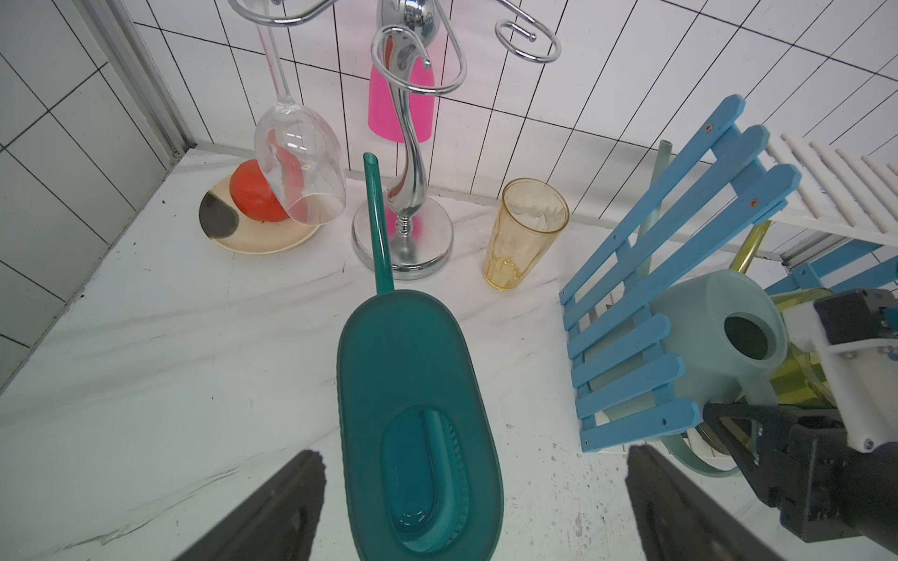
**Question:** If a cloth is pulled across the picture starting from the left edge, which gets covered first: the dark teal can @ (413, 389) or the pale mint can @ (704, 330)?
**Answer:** the dark teal can

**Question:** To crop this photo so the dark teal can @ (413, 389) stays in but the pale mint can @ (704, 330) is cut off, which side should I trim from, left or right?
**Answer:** right

